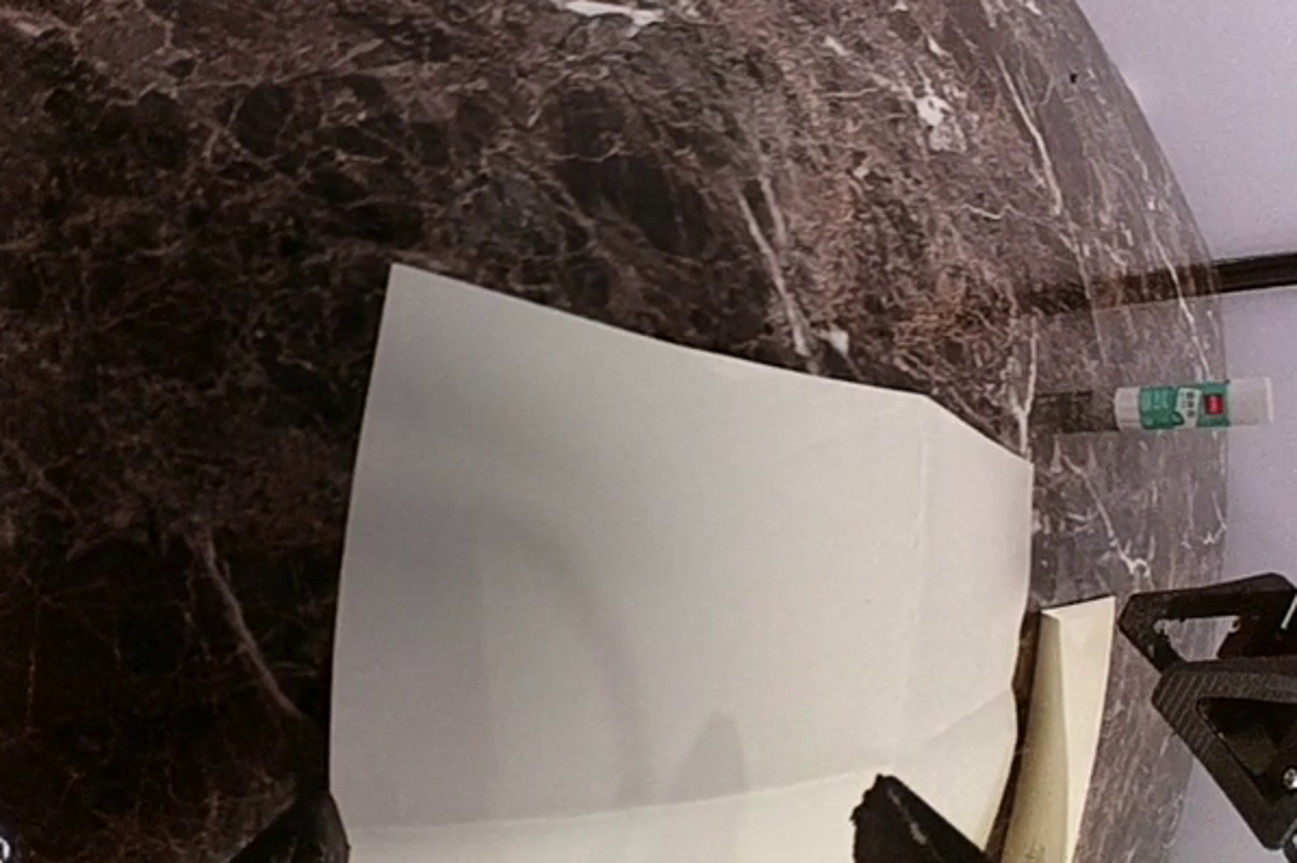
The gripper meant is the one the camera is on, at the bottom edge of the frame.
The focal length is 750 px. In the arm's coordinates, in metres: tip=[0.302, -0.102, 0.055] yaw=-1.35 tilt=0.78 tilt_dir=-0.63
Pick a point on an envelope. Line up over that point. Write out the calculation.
Envelope: pixel (671, 593)
Spot straight below the gripper: (471, 749)
Offset right in the image ≈ 0.045 m
Offset up in the image ≈ 0.025 m
Image right, in the arm's axes = (cos(yaw), sin(yaw)) = (cos(-1.35), sin(-1.35)) = (0.219, -0.976)
Image up, in the arm's axes = (-sin(yaw), cos(yaw)) = (0.976, 0.219)
Move = offset right × image right + offset up × image up = 0.045 × (0.219, -0.976) + 0.025 × (0.976, 0.219) = (0.034, -0.038) m
New position = tip + move = (0.302, -0.102) + (0.034, -0.038) = (0.336, -0.140) m
Length of the move = √(0.034² + (-0.038)²) = 0.051 m
Lined up to begin with (within 0.02 m)? 0.051 ≥ 0.02, so no
